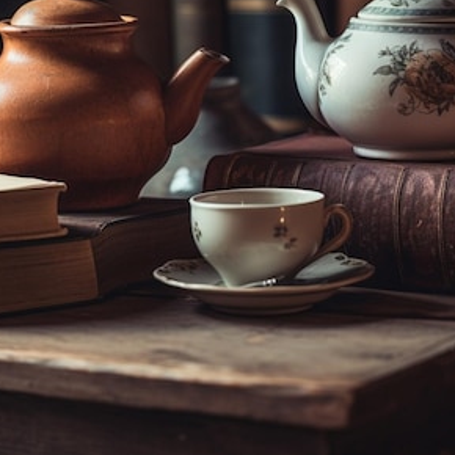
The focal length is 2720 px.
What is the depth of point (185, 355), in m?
1.701
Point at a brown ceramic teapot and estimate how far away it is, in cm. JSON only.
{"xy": [68, 98], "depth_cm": 190.2}
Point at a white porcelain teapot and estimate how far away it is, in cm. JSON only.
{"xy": [424, 71], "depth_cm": 187.3}
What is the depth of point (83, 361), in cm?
170.2
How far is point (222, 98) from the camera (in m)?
2.197
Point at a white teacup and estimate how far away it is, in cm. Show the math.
Pixel: (264, 231)
Edges: (193, 234), (352, 226)
Apparent span = √((352 − 193)² + (234 − 226)²) = 159 px
Real span ≈ 10.4 cm
Depth = focal length × real span ÷ apparent span = 2720 × 10.4 ÷ 159 = 177.9 cm
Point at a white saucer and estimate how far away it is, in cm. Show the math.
Pixel: (265, 297)
Edges: (157, 280), (372, 273)
Apparent span = √((372 − 157)² + (280 − 273)²) = 215 px
Real span ≈ 14.2 cm
Depth = focal length × real span ÷ apparent span = 2720 × 14.2 ÷ 215 = 179.6 cm
